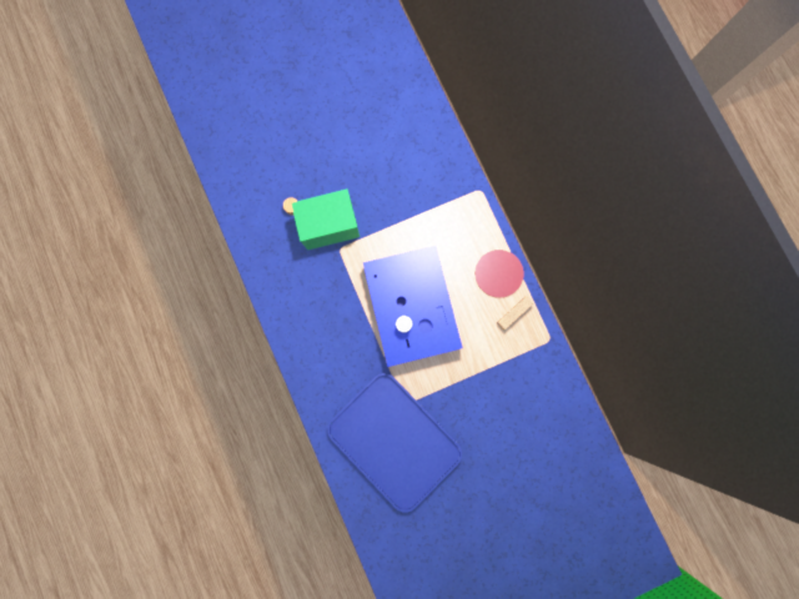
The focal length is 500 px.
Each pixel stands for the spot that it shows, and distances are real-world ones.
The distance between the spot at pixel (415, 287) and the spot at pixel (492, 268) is 17 cm.
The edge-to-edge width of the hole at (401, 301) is 2 cm.
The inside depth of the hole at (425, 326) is 1 cm.
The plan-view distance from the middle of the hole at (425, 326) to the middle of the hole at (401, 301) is 7 cm.
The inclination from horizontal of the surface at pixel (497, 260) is 0°.
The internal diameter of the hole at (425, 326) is 3 cm.
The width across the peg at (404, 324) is 3 cm.
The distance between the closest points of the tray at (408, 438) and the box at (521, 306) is 22 cm.
